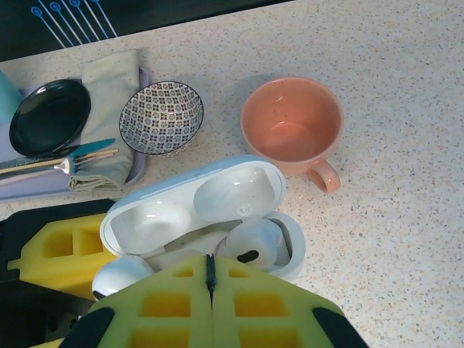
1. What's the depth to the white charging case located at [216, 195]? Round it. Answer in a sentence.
The camera sees the white charging case at a depth of 10 cm.
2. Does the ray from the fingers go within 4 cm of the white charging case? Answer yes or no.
Yes
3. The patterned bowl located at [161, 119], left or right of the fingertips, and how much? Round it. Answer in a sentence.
The left/right gap between the gripper fingers and the patterned bowl measures 7 cm left.
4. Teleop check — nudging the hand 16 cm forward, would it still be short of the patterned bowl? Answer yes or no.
Yes
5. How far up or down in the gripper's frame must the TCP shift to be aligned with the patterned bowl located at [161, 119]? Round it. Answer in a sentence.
For the arm to point straight at the patterned bowl located at [161, 119], its up/down shift in the tool frame is 9 cm down.
